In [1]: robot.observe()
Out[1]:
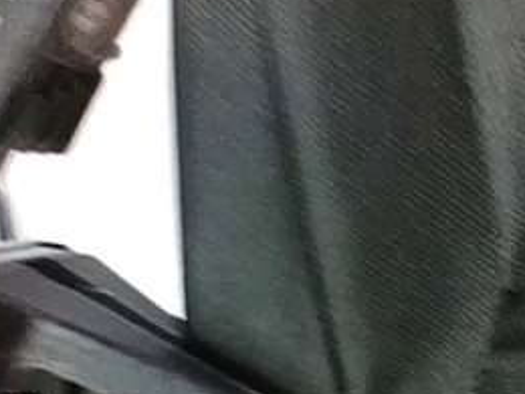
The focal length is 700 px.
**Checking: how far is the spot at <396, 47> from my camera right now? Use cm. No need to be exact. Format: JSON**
{"value_cm": 11}

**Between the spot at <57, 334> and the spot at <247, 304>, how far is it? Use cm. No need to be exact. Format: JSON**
{"value_cm": 4}

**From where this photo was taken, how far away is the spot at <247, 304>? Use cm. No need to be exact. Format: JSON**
{"value_cm": 13}

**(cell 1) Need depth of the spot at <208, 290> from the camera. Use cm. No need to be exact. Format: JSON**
{"value_cm": 13}

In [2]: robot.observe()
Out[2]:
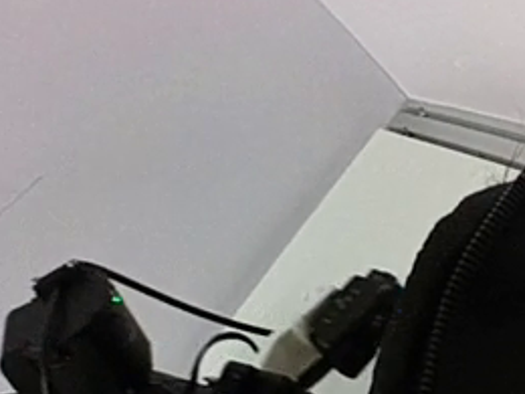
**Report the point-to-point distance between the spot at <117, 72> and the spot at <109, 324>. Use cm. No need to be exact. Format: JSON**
{"value_cm": 39}

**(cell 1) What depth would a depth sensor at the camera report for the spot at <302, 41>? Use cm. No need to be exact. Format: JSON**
{"value_cm": 12}

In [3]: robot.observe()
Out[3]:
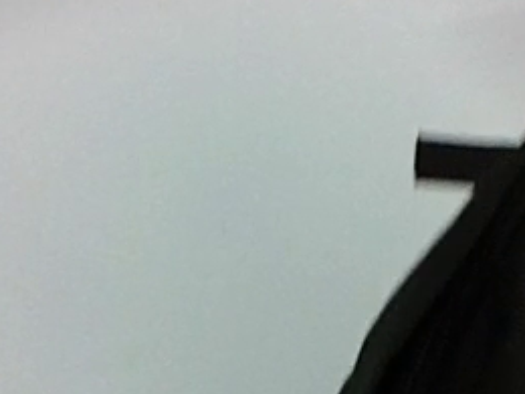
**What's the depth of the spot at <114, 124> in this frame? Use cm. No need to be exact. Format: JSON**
{"value_cm": 33}

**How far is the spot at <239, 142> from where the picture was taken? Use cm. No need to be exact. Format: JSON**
{"value_cm": 32}

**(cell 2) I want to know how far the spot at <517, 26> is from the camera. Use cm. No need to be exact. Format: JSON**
{"value_cm": 48}

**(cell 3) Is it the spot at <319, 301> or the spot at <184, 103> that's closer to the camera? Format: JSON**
{"value": "spot at <319, 301>"}

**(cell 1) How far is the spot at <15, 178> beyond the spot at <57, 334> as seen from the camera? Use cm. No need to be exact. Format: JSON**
{"value_cm": 32}

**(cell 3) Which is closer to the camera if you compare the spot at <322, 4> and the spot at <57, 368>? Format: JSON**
{"value": "spot at <57, 368>"}

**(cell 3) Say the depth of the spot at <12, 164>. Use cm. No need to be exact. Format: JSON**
{"value_cm": 33}

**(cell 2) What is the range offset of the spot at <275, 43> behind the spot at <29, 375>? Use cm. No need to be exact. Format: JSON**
{"value_cm": 39}

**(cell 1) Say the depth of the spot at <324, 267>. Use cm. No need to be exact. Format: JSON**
{"value_cm": 12}

